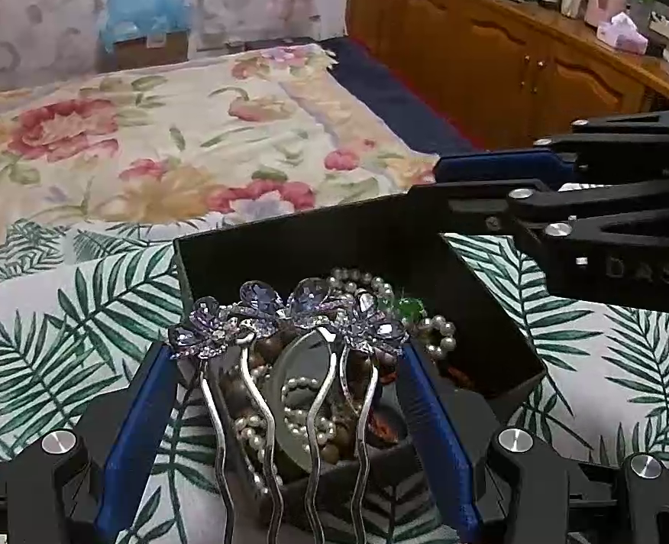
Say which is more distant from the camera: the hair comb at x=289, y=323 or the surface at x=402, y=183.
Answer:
Of the hair comb at x=289, y=323 and the surface at x=402, y=183, the one farther from the camera is the surface at x=402, y=183.
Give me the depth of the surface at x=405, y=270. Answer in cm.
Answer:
The surface at x=405, y=270 lies at roughly 26.8 cm from the camera.
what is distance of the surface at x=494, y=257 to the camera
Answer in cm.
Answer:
The distance between the camera and the surface at x=494, y=257 comes out to 31.4 cm.
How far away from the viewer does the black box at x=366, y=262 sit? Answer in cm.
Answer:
The distance between the camera and the black box at x=366, y=262 comes out to 27.2 cm.
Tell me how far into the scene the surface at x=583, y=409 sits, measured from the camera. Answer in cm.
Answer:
In this image, the depth of the surface at x=583, y=409 is roughly 23.3 cm.
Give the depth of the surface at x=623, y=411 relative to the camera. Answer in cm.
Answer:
The distance from the camera to the surface at x=623, y=411 is 23.3 cm.
